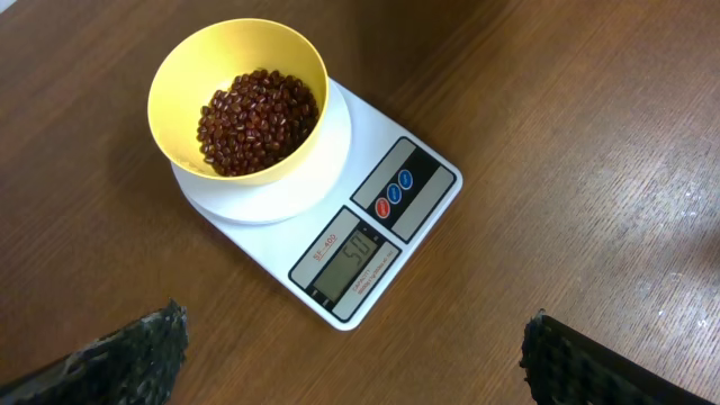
Q1. My fingers vs the bowl @ (236,46): how far apart, left to right (cm)?
A1. 9.1 left

Q2. Is the white scale @ (331,225) located on the left relative to the gripper in this image? Return a boolean.
A2. true

Q3. To get my fingers lined up with the display @ (349,262), which way and how far do I move sideways (cm)?
A3. 0.8 left

Q4. Tell me the along-axis distance from the gripper's tips to the white scale @ (331,225). (in cm)
A4. 16.8

Q5. The display @ (349,262): how far in front of the fingers, along the direction the hand points (cm)?
A5. 15.3

